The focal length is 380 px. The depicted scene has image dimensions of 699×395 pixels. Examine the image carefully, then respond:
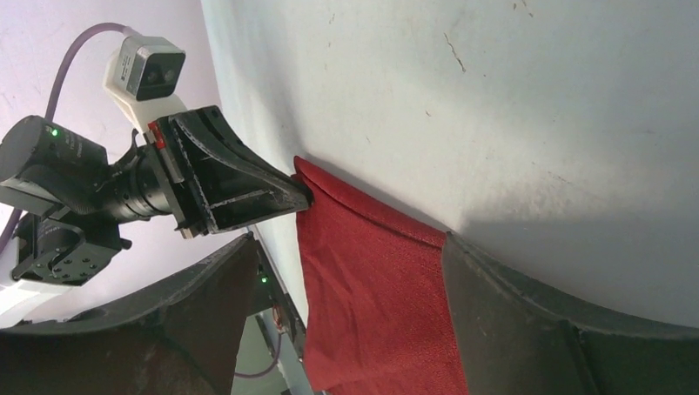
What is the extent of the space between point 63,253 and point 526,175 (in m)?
0.383

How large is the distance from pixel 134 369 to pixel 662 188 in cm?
11.2

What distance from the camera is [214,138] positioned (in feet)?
0.995

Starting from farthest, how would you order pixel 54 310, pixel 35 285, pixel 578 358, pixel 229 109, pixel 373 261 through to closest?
pixel 54 310 > pixel 229 109 > pixel 35 285 > pixel 373 261 > pixel 578 358

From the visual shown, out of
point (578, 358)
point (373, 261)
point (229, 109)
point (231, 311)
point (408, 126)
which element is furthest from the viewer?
point (229, 109)

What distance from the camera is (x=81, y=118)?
654mm

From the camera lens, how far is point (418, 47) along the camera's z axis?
0.143 m

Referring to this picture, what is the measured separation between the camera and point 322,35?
0.216 m

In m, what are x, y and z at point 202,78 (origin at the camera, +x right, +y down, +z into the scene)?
(-0.277, -0.224, 0.705)

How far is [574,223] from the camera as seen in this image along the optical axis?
10.3 centimetres

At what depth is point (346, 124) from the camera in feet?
0.721

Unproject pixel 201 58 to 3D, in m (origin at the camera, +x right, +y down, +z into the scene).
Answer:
(-0.271, -0.254, 0.686)

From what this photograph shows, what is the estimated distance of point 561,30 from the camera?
0.092 metres

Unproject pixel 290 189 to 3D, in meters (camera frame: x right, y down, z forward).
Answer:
(-0.047, -0.007, 0.299)

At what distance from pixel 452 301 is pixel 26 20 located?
725 mm

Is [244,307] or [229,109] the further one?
[229,109]

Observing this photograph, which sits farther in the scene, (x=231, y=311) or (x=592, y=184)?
(x=231, y=311)

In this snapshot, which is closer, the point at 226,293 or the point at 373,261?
the point at 226,293

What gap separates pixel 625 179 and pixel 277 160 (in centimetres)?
34.8

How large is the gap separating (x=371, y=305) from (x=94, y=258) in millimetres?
272

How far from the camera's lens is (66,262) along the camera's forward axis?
1.111 ft

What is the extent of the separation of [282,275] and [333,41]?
1.434 ft

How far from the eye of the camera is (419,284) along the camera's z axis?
0.181m
